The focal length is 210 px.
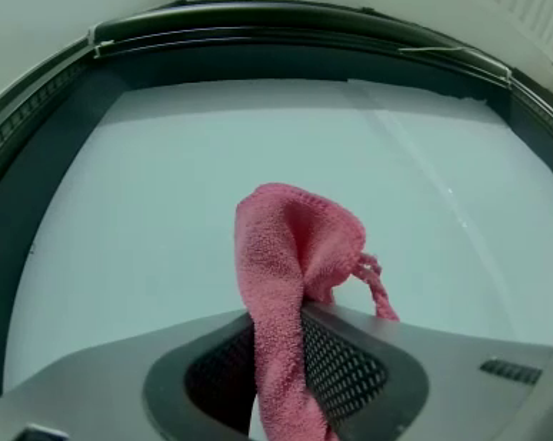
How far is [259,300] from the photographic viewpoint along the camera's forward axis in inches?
3.99

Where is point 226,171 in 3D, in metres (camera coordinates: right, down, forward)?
(-0.045, -0.043, 0.187)

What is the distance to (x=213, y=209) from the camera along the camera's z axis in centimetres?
16.4

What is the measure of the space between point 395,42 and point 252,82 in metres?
0.244

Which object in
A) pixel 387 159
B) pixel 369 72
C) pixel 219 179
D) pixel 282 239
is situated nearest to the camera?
pixel 282 239

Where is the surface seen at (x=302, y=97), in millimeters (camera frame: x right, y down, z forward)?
(36, -173, 274)

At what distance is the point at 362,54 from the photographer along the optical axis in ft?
0.914

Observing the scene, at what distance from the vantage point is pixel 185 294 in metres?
0.127

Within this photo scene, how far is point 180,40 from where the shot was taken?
0.726 feet

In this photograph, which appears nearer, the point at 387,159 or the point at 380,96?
the point at 387,159

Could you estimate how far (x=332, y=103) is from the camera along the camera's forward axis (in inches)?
10.64

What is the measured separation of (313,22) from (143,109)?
10.82 inches

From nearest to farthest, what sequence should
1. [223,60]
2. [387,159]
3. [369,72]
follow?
1. [387,159]
2. [223,60]
3. [369,72]

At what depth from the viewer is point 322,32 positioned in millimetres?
241

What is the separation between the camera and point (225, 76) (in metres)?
0.290

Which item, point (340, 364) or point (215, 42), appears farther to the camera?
point (215, 42)

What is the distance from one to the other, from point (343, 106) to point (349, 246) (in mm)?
241

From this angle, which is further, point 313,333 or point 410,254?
point 410,254

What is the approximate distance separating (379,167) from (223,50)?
0.269 metres

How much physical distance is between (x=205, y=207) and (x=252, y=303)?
92 mm

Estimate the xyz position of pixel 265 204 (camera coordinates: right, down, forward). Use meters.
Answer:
(-0.006, -0.008, 0.111)

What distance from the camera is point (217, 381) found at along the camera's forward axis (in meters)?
0.071

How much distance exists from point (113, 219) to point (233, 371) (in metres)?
0.150
